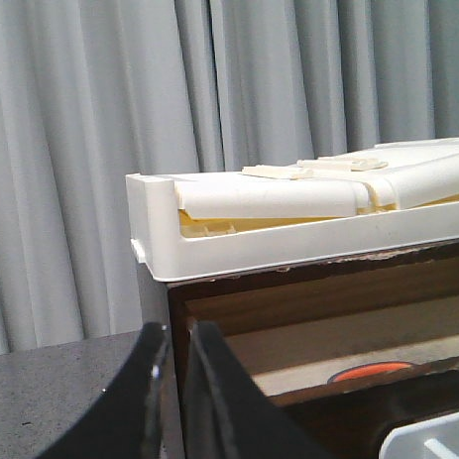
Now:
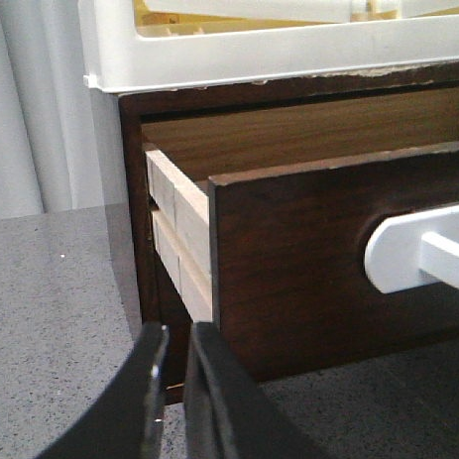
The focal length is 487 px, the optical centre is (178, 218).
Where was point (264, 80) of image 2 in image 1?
[287, 268]
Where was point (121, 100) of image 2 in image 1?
[170, 291]
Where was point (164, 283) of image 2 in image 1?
hidden
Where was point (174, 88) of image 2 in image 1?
[213, 278]
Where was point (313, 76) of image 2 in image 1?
[329, 262]
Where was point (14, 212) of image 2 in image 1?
[57, 339]
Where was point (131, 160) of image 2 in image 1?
[178, 338]
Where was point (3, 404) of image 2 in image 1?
out of view
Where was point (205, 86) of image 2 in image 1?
[238, 275]
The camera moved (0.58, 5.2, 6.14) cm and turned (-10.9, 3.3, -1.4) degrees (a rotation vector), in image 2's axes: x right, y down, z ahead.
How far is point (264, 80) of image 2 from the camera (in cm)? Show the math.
In image 1: (287, 268)
Lens distortion: small
With the camera's turn undone = (287, 268) rotated by (10.9, -3.3, 1.4) degrees = (258, 177)
Parallax in y = 177 − 80 = 97 px
Pixels from centre = 177 − 218 = -41 px
Depth = (focal length × move down − pixels from centre × move ahead) ÷ parallax = (487 × 5.2 − (-41) × 6.14) ÷ 97 = (2532.4 − (-251.74)) ÷ 97 = 2784.14 ÷ 97 = 28.7 cm
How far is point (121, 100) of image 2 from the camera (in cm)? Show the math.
In image 1: (170, 291)
Lens distortion: small
With the camera's turn undone = (170, 291) rotated by (10.9, -3.3, 1.4) degrees = (141, 197)
Parallax in y = 197 − 100 = 97 px
Pixels from centre = 197 − 218 = -21 px
Depth = (focal length × move down − pixels from centre × move ahead) ÷ parallax = (487 × 5.2 − (-21) × 6.14) ÷ 97 = (2532.4 − (-128.94)) ÷ 97 = 2661.34 ÷ 97 = 27.4 cm
